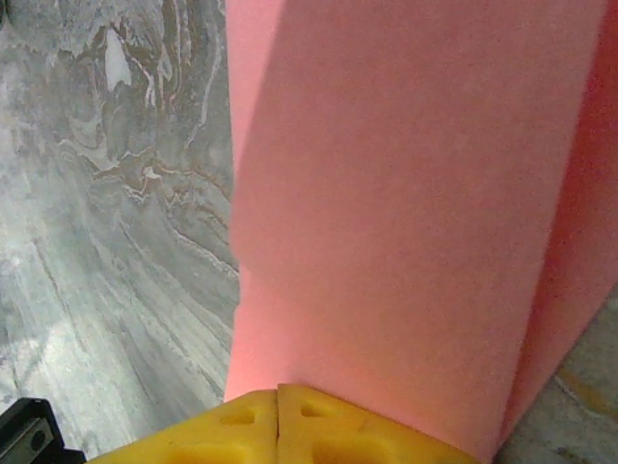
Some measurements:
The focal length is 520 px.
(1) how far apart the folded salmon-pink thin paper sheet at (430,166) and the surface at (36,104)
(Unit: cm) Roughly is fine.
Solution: 25
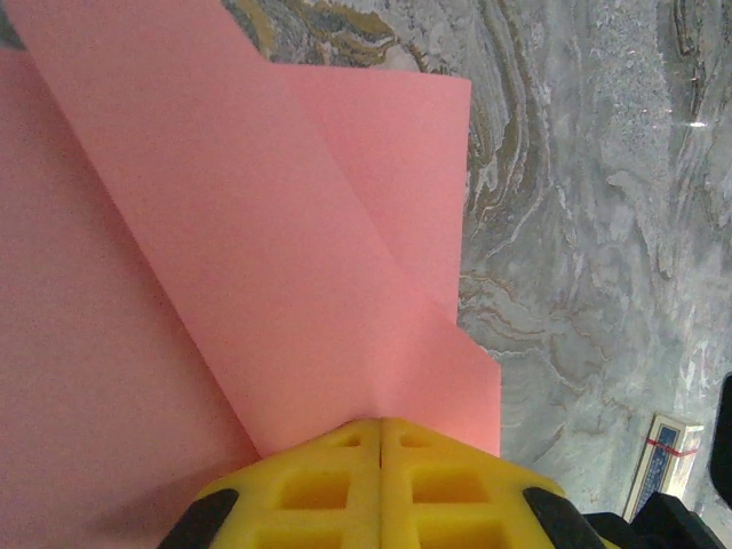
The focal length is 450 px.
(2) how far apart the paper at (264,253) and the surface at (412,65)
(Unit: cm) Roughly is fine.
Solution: 5
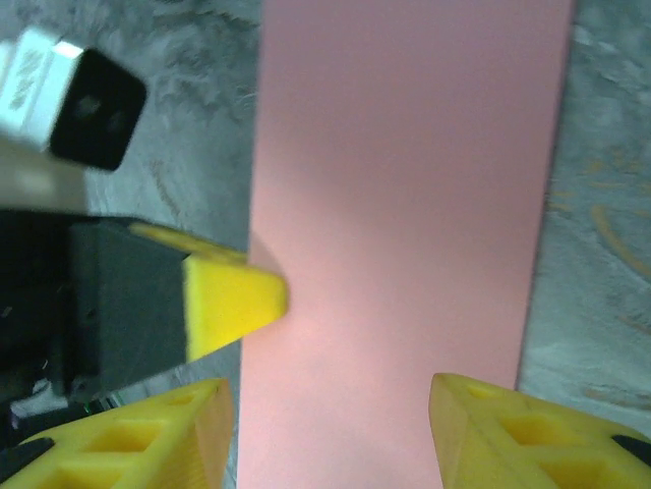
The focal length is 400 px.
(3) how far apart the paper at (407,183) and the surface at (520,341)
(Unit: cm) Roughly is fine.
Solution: 6
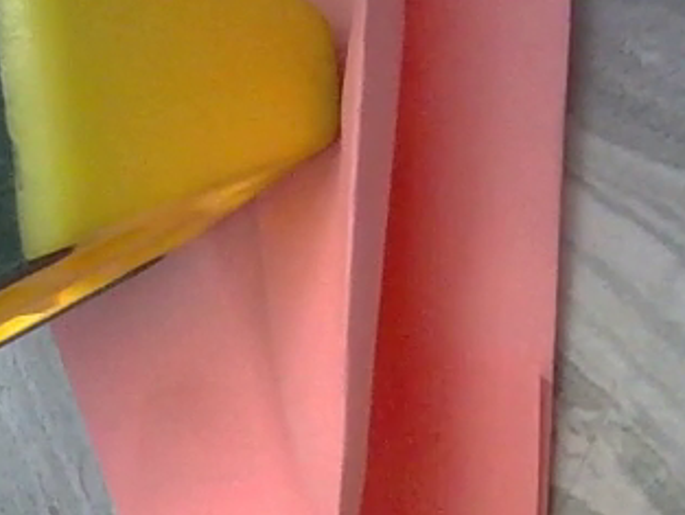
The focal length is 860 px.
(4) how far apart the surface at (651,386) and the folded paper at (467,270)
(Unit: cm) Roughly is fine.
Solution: 2
